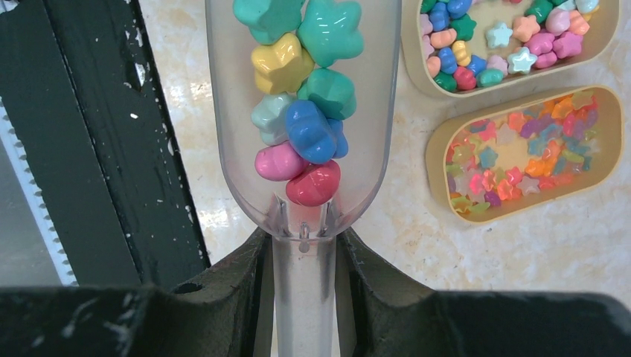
- closer one? the surface at (307, 300) / the surface at (194, 257)
= surface at (307, 300)
- closer one? the surface at (100, 213) / the surface at (228, 265)
= surface at (228, 265)
- closer one? the surface at (56, 161) / the surface at (351, 220)
= surface at (351, 220)
- How far away does the surface at (219, 80) sit from the point where this was shot (inches)? Number only.
= 4.4
- How far is the surface at (307, 300) from the surface at (228, 265) (inches)? Number only.
= 1.7
- Say how far the surface at (351, 220) is from the surface at (194, 257). Report lengths in inches. Number only.
= 9.4
